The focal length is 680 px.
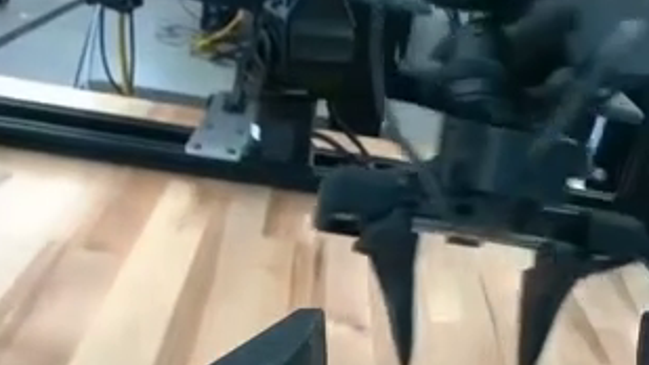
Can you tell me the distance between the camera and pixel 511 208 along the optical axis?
1.160 ft

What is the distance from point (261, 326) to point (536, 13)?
10.10 inches

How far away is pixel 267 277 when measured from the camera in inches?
19.78

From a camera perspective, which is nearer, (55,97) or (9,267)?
(9,267)

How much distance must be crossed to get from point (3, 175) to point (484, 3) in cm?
41.2

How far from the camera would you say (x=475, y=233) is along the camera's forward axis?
0.371 m

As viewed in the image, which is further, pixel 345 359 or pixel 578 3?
pixel 345 359

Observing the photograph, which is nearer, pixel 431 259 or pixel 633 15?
pixel 633 15

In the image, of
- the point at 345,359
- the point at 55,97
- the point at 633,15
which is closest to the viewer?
the point at 633,15

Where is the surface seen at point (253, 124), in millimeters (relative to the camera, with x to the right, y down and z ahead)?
(-63, -52, 648)

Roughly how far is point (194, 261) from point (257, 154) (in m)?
0.167

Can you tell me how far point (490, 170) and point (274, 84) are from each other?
1.007 feet

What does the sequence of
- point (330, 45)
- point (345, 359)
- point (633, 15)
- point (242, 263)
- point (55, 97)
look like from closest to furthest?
point (633, 15)
point (345, 359)
point (242, 263)
point (330, 45)
point (55, 97)

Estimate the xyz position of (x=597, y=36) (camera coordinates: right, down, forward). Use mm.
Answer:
(134, -72, 322)

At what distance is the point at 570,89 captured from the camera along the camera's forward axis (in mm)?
336

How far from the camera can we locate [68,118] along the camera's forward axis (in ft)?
2.223

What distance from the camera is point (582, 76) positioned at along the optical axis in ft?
1.072

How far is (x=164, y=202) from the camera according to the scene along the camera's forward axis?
58.4 cm

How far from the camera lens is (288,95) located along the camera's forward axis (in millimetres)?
633

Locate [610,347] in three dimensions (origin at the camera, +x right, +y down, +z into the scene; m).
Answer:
(0.214, 0.123, 0.480)

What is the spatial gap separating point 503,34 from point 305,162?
1.032 ft

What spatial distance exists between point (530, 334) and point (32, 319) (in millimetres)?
291

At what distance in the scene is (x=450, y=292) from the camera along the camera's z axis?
518 millimetres
